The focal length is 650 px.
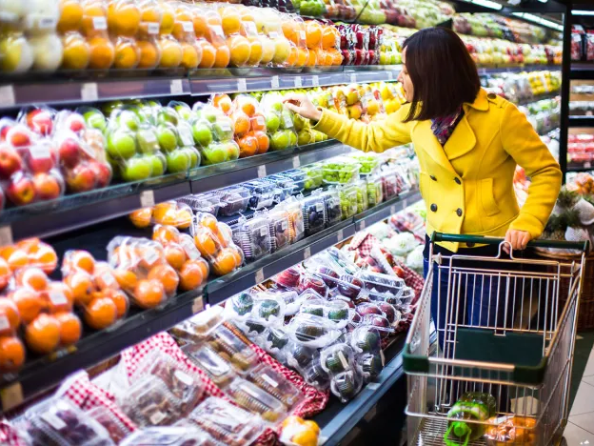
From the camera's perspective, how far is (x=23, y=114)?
6.70 ft

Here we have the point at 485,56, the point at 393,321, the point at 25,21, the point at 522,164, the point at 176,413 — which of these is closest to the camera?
the point at 25,21

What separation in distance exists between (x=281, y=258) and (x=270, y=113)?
0.64 m

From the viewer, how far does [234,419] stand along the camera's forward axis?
2229 mm

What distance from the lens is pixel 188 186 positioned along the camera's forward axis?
7.42 feet

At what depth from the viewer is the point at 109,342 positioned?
75.1 inches

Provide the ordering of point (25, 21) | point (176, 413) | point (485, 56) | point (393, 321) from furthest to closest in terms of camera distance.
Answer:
point (485, 56)
point (393, 321)
point (176, 413)
point (25, 21)

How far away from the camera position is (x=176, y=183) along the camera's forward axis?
2207 millimetres

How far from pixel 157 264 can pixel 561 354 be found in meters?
1.40

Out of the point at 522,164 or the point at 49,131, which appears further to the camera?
the point at 522,164

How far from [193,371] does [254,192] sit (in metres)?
1.19

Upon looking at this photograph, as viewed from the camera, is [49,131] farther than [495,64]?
No

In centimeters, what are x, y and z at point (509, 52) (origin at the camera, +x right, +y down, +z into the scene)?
(209, -167, 642)

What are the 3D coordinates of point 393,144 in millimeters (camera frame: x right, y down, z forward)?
(461, -375, 3123)

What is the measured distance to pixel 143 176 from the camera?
2086mm

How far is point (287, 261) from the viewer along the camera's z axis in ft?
9.39

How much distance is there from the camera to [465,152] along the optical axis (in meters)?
2.63

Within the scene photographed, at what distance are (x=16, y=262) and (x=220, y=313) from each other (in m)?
1.07

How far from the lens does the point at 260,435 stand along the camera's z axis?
223cm

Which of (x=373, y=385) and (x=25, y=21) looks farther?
(x=373, y=385)

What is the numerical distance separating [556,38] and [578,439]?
5610mm

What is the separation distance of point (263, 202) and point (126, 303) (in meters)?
1.27

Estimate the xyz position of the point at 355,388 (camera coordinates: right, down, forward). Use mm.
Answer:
(247, 696, 2759)
